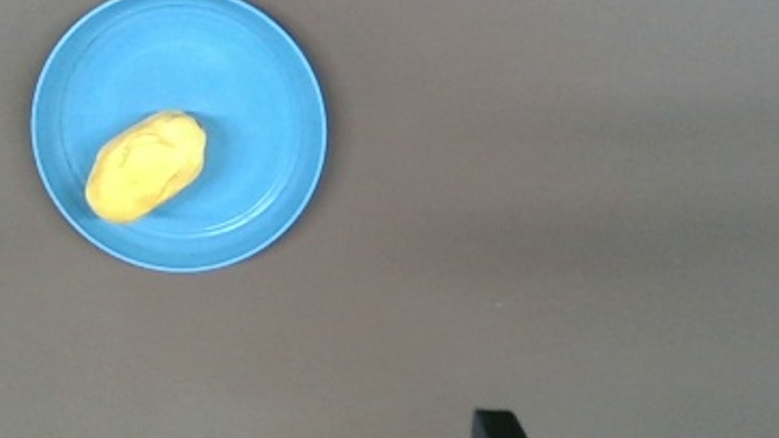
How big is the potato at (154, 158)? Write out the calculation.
Real size ≈ 8.7 cm
Opposite edges: (88, 203), (201, 128)
Apparent size = √((201 - 88)² + (203 - 128)²) = 136 px
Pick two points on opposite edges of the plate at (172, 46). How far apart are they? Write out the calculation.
Real size ≈ 20.0 cm
Opposite edges: (33, 128), (325, 128)
Apparent size = 325 - 33 = 292 px
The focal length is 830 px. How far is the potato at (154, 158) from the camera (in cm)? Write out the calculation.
Distance from the camera = focal length · real size / apparent size = 830 · 8.7 / 136 = 53.1 cm
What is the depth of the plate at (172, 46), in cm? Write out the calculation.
Distance from the camera = focal length · real size / apparent size = 830 · 20.0 / 292 = 56.8 cm
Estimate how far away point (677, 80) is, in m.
0.575
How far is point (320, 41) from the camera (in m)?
0.570
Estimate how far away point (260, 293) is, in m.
0.611
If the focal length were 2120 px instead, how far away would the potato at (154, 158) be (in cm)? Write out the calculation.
Distance from the camera = focal length · real size / apparent size = 2120 · 8.7 / 136 = 135.6 cm
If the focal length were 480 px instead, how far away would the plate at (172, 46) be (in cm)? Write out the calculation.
Distance from the camera = focal length · real size / apparent size = 480 · 20.0 / 292 = 32.9 cm
